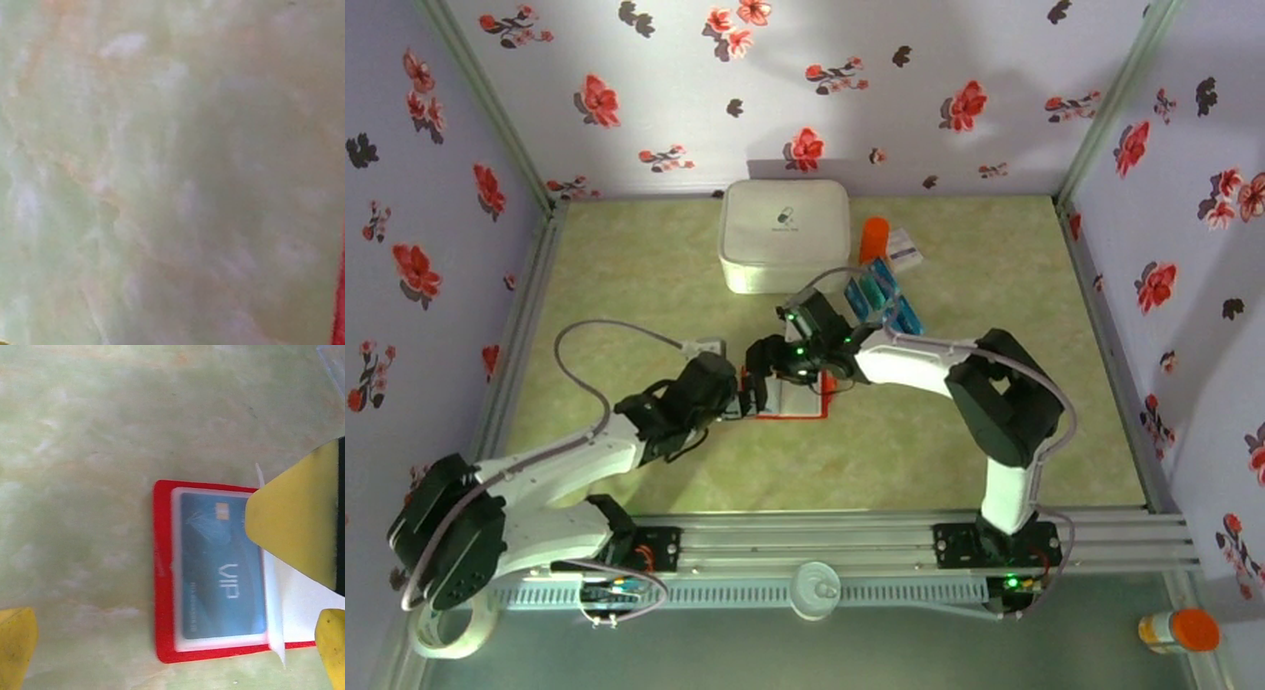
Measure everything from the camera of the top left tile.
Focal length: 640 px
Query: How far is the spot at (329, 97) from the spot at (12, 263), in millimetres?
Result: I'd say 219 mm.
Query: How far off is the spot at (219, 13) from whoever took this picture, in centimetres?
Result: 19.3 cm.
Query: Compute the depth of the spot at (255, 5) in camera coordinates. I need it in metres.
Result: Looks like 0.180 m.
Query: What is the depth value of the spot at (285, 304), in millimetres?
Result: About 183 mm from the camera.
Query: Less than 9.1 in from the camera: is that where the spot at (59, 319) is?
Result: no
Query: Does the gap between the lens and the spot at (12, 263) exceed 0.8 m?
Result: no
